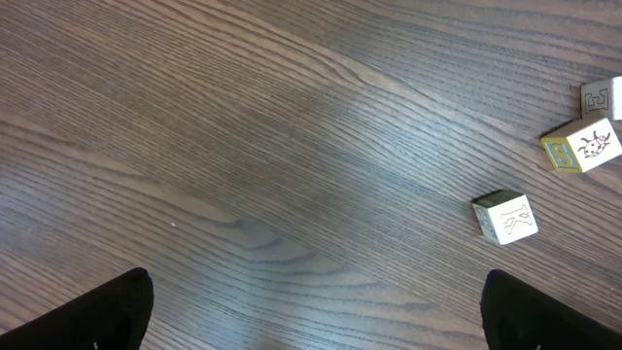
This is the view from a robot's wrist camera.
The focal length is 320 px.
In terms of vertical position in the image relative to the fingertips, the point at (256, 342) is further down.
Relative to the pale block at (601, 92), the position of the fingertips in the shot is lower.
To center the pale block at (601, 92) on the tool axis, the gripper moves 21.5 cm right and 2.5 cm up.
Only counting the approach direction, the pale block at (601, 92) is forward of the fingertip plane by 16.5 cm.
